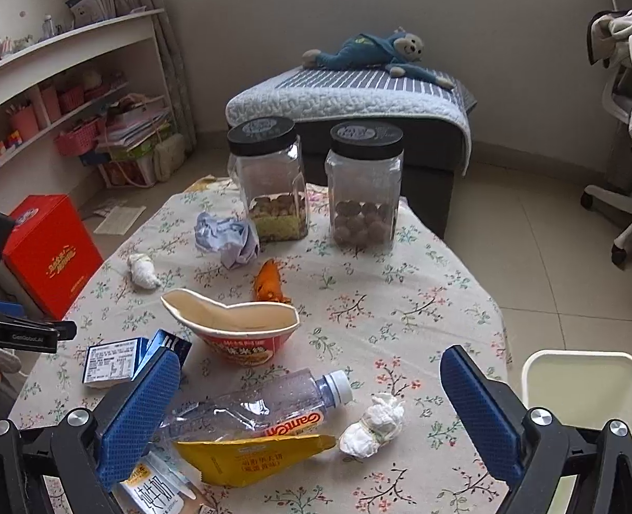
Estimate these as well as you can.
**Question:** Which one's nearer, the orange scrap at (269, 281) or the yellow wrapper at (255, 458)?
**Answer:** yellow wrapper

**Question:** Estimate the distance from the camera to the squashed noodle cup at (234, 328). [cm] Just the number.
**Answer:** 27.2

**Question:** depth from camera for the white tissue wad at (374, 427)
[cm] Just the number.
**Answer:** 24.2

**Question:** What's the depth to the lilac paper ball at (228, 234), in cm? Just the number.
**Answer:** 41.1

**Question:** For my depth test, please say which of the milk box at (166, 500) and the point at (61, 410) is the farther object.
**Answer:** point at (61, 410)

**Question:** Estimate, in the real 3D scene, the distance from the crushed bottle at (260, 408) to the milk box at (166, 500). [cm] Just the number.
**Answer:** 12.5

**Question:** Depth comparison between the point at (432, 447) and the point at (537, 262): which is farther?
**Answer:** point at (537, 262)

